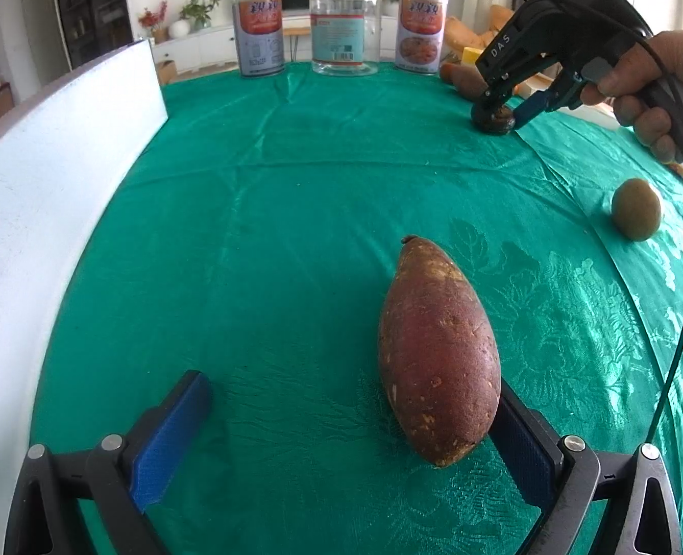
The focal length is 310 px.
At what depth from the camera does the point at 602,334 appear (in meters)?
0.122

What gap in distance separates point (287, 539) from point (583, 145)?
0.432 metres

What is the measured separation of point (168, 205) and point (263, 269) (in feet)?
0.302

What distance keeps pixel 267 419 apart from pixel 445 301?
7.4 centimetres

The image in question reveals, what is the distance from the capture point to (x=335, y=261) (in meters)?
0.149

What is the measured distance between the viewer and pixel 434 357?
0.084m

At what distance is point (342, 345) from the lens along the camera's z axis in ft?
0.402

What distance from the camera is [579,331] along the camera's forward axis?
12.3 centimetres

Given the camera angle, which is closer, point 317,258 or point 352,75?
point 317,258

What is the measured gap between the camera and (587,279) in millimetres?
144

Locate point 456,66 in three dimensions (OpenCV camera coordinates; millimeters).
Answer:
(138, -255, 299)

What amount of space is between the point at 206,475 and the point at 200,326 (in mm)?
63

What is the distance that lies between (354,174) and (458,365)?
146 millimetres

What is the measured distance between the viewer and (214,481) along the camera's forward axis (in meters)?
0.088

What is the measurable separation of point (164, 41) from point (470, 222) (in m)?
3.011

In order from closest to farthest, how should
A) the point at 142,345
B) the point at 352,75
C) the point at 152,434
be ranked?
the point at 152,434
the point at 142,345
the point at 352,75

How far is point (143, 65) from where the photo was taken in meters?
0.202

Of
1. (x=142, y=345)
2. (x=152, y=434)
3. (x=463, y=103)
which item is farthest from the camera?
(x=463, y=103)

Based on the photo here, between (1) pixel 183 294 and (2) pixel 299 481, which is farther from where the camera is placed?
(1) pixel 183 294

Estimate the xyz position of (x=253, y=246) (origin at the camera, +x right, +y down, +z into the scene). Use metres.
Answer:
(-0.044, -0.016, 0.154)

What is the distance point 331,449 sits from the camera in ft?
0.320

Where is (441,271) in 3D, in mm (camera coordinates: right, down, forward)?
(34, -2, 103)

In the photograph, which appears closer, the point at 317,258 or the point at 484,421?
the point at 484,421
